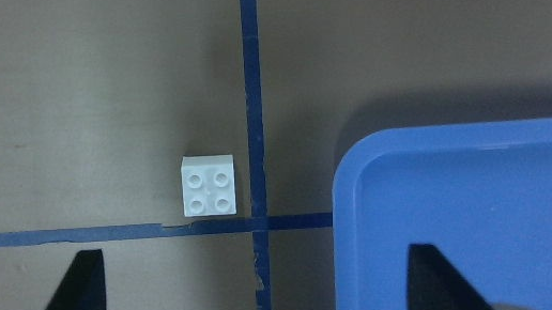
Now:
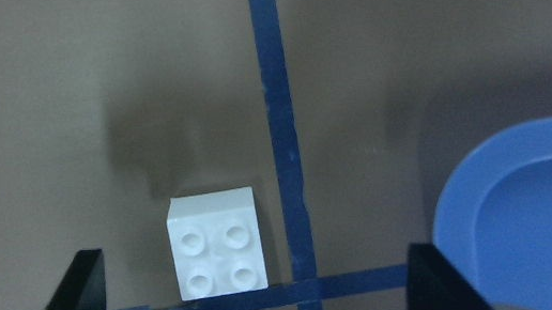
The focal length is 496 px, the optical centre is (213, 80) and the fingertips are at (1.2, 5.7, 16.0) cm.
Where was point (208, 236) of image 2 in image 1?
[204, 178]
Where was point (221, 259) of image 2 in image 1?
[210, 193]
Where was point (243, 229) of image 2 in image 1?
[225, 175]
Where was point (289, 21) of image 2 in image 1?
[265, 57]
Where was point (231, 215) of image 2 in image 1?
[219, 168]
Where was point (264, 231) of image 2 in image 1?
[237, 182]
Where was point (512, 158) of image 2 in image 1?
[379, 148]
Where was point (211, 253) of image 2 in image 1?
[205, 189]
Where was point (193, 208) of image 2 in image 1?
[196, 163]
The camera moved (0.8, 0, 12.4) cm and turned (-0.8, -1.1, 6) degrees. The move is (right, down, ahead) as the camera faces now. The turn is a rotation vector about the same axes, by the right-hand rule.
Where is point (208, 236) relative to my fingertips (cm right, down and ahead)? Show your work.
Match in image 1: (204, 178)
Lens distortion: small
With the camera's turn undone = (204, 178) rotated by (0.8, 1.1, -6) degrees = (223, 171)
Shift in y = 171 - 236 = -65 px
Pixels from centre = 171 - 80 = 91 px
Depth = (focal length * move down - pixels from centre * move ahead) / shift = (496 * 0 - 91 * 12.4) / (-65) = (0 - 1128.4) / (-65) = -1128.4 / (-65) = 17.4 cm
Right of the camera = (x - centre x) * depth / focal length = (208 - 213) * 17.4 / 496 = -0.2 cm
Down from the camera = (y - centre y) * depth / focal length = (236 - 80) * 17.4 / 496 = 5.5 cm
From the fingertips = (right, down, depth) - fingertips = (-0.2, 5.5, 17.4) - (1.2, 5.7, 16.0) = (-1.4, -0.2, 1.4) cm
Between the fingers? maybe
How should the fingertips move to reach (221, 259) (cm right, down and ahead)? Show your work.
Match in image 1: (210, 193)
Lens distortion: small
With the camera's turn undone = (210, 193) rotated by (0.8, 1.1, -6) degrees = (231, 185)
Shift in y = 185 - 259 = -74 px
Pixels from centre = 185 - 80 = 105 px
Depth = (focal length * move down - pixels from centre * move ahead) / shift = (496 * 0 - 105 * 12.4) / (-74) = (0 - 1302) / (-74) = -1302 / (-74) = 17.6 cm
Right of the camera = (x - centre x) * depth / focal length = (221 - 213) * 17.6 / 496 = 0.3 cm
Down from the camera = (y - centre y) * depth / focal length = (259 - 80) * 17.6 / 496 = 6.4 cm
From the fingertips = (right, down, depth) - fingertips = (0.3, 6.4, 17.6) - (1.2, 5.7, 16.0) = (-0.9, 0.7, 1.6) cm
Between the fingers? maybe
